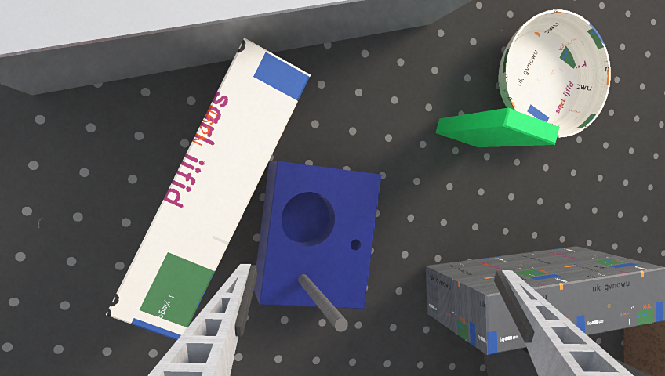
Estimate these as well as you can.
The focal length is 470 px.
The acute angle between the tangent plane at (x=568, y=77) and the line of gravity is 90°.
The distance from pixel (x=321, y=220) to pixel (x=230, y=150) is 7.5 centimeters.
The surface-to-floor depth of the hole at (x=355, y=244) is 0.4 centimeters.
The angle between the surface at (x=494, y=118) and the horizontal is 90°.
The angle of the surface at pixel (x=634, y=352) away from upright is 0°.
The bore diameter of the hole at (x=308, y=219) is 2.8 centimeters.
